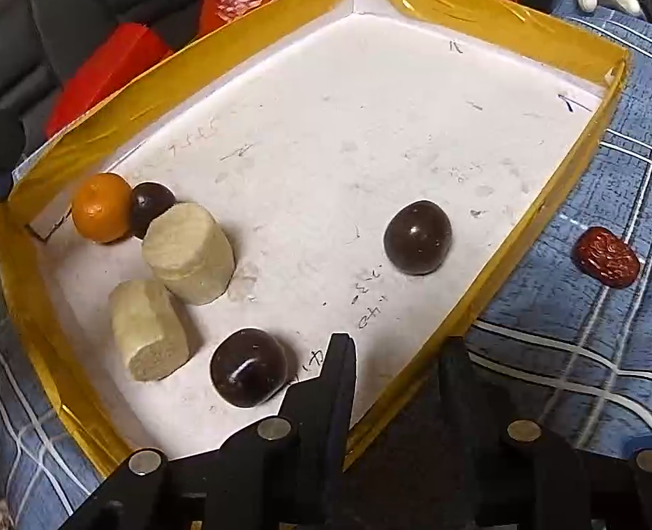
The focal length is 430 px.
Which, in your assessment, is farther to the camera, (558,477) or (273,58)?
(273,58)

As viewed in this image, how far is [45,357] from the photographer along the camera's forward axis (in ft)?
0.467

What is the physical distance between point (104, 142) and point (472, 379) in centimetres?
24.7

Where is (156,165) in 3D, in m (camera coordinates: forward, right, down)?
(0.243, -0.106, -0.058)

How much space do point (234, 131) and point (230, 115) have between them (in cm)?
1.8

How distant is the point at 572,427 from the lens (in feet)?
0.396

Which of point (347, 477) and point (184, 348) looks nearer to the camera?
point (347, 477)

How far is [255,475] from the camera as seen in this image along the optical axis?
6.9cm

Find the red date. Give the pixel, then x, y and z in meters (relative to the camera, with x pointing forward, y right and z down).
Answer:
(606, 256), at (0.148, 0.114, -0.002)

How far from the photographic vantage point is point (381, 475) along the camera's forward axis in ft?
0.417

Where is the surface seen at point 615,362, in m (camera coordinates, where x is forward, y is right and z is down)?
(0.130, 0.106, 0.039)

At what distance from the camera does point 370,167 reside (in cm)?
21.1

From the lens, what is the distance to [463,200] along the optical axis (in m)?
0.189

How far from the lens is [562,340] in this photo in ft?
0.466

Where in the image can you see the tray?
(546,186)

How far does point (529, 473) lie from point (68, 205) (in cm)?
27.1

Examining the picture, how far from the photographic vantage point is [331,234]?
0.191 meters

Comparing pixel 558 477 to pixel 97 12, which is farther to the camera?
pixel 97 12

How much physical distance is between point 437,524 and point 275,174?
17.6 cm
